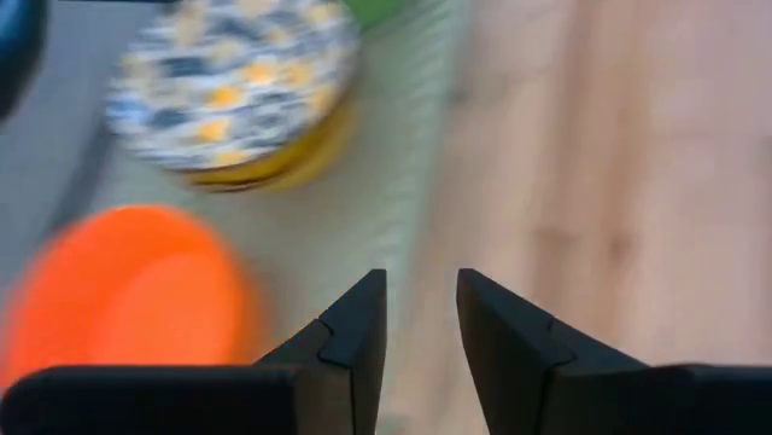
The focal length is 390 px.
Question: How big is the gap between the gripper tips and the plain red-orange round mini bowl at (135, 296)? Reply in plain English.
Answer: It's 7.4 inches.

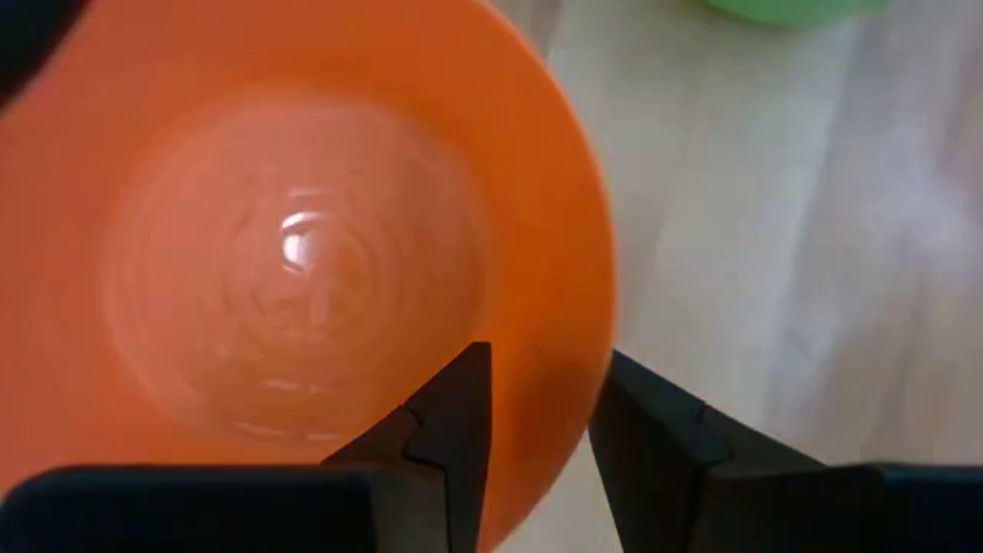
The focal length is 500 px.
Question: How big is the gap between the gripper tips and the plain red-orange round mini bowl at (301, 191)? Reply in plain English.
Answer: It's 2.8 inches.

